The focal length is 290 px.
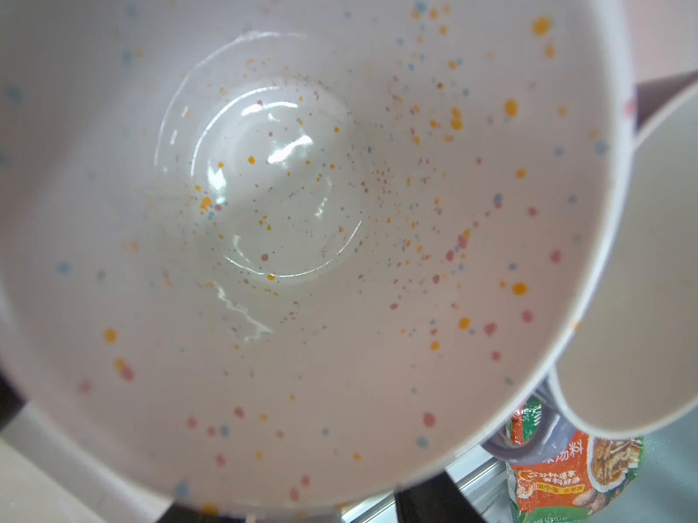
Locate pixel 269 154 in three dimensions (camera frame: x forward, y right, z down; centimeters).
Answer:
(11.2, -3.2, -3.9)

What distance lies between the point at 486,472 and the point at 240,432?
24.5cm

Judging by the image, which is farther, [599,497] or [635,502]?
[635,502]

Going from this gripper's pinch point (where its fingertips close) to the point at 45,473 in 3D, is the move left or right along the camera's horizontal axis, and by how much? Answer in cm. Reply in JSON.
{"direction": "left", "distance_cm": 13.3}

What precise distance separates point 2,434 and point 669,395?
0.249 meters

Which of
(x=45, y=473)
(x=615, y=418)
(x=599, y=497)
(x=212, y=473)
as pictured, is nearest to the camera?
(x=212, y=473)

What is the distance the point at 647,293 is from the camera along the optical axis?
110 millimetres

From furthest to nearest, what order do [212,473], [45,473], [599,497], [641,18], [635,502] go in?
1. [635,502]
2. [599,497]
3. [641,18]
4. [45,473]
5. [212,473]

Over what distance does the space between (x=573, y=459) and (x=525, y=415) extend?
0.168 feet

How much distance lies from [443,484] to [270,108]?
11.7 centimetres

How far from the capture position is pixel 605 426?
0.086 meters

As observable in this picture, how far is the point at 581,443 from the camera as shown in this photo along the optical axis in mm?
216

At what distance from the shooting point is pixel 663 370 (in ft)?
0.329

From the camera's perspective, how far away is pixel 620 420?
0.090 meters

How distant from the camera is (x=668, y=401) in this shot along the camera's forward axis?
3.76 inches

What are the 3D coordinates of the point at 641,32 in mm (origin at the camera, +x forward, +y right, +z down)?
(161, 146, -109)

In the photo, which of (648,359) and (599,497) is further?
(599,497)

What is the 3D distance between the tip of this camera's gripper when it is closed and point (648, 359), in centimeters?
10.6

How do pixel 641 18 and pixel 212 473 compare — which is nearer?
pixel 212 473

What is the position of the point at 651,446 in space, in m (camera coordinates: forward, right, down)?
(0.291, 0.267, 0.154)

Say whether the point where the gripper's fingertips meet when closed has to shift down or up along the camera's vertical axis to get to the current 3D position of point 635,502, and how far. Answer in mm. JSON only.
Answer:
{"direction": "down", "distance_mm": 168}

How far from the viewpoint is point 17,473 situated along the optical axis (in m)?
0.122

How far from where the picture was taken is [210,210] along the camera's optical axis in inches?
4.22

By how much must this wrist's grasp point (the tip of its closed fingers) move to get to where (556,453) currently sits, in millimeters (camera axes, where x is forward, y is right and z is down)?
(12, 79, 11)

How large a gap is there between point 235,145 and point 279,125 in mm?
18

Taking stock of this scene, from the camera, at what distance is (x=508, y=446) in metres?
0.116

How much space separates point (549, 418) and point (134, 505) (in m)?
0.190
